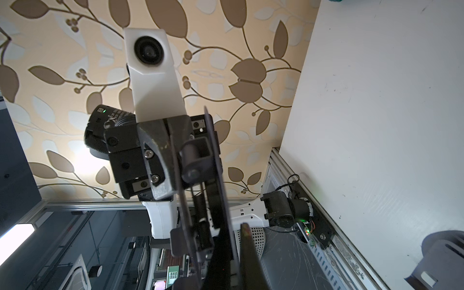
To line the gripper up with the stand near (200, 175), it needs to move 1.7 centimeters left.
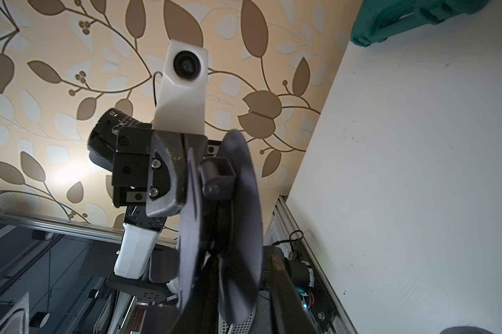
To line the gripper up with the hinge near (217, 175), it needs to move 1.2 centimeters left.
